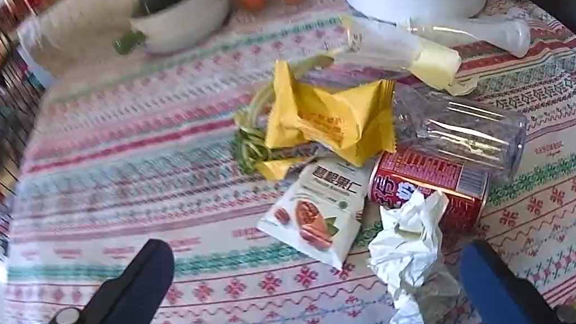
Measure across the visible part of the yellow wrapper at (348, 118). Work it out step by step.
Real size ≈ 9.6 cm
Edge pixels: (272, 105), (393, 127)
Size in pixels = sqrt((393 - 272)^2 + (127 - 105)^2) = 123 px
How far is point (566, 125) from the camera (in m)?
0.28
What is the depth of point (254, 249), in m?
0.26
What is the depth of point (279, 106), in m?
0.27
